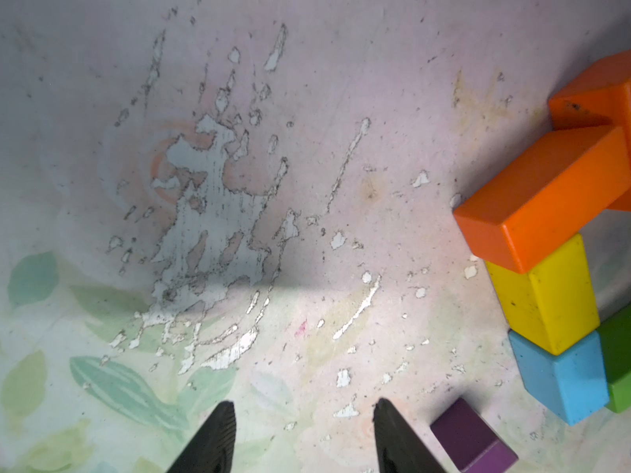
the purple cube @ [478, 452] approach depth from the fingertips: 2.2 cm
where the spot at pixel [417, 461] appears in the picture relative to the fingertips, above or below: below
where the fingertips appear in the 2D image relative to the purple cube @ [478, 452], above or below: above
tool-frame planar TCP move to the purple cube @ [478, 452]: right by 9.8 cm, down by 7.6 cm
